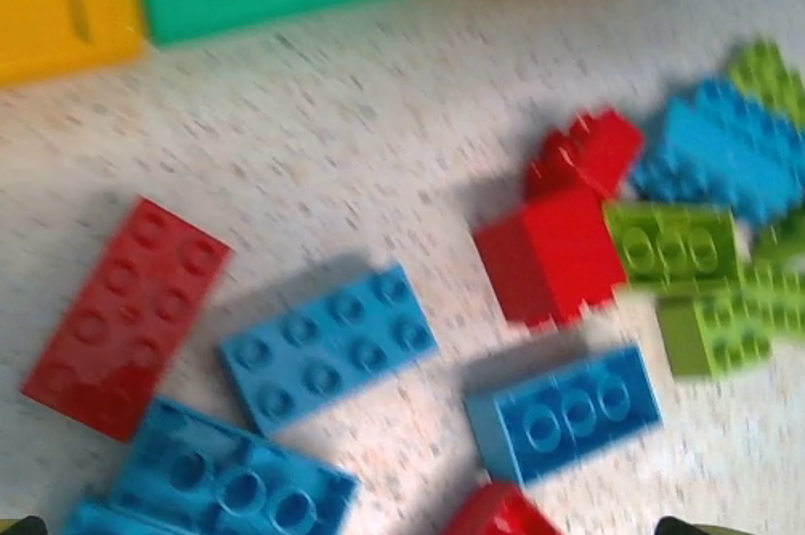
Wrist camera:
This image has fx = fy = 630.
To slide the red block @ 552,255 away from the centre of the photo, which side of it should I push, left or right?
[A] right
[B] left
[B] left
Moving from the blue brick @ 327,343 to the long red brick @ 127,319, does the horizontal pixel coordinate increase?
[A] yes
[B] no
[B] no
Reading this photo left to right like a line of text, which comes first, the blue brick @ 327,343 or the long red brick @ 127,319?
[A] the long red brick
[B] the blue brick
[A] the long red brick
